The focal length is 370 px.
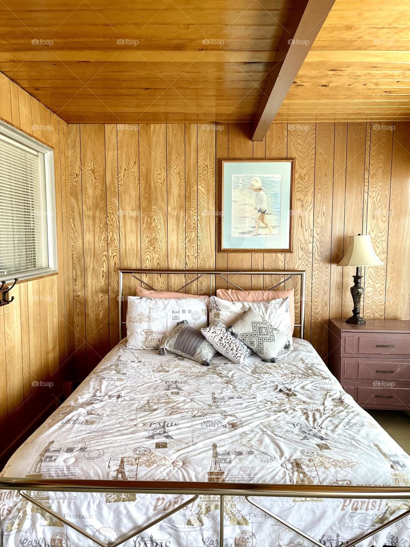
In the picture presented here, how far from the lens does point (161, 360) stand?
2650mm

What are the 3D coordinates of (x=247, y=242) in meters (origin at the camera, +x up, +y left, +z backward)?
(0.28, -0.39, -3.37)

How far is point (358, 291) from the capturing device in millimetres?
3156

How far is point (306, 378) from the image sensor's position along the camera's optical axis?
2318 mm

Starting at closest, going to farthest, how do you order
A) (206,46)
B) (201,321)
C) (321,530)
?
(321,530), (206,46), (201,321)

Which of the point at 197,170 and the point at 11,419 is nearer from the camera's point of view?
the point at 11,419

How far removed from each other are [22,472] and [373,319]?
9.79ft

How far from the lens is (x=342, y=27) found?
6.08 ft

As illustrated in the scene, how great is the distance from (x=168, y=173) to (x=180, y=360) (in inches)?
66.6

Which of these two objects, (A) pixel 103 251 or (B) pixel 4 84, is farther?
(A) pixel 103 251

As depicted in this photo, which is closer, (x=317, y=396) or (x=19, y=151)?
(x=317, y=396)

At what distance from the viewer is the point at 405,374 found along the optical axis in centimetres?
296

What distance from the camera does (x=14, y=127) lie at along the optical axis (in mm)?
2461

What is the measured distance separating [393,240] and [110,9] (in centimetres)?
285

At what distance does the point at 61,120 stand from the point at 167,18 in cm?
183

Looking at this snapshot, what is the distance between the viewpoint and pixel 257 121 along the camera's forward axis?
9.62ft

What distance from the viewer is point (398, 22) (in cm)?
182

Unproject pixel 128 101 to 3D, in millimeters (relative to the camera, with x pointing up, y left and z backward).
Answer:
(1322, 589, -2836)

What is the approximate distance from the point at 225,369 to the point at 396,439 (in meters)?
1.46

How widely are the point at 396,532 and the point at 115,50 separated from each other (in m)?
2.58

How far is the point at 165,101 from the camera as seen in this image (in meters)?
2.82

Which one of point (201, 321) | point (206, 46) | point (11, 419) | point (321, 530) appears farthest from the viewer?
point (201, 321)

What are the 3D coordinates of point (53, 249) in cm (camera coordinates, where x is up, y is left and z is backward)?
(20, 128, -312)
